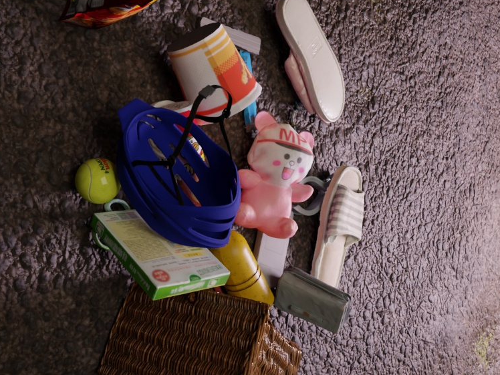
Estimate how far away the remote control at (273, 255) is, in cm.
113.0
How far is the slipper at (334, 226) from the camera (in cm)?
121.4
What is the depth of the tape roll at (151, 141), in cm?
97.9
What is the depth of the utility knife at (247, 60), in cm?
110.3
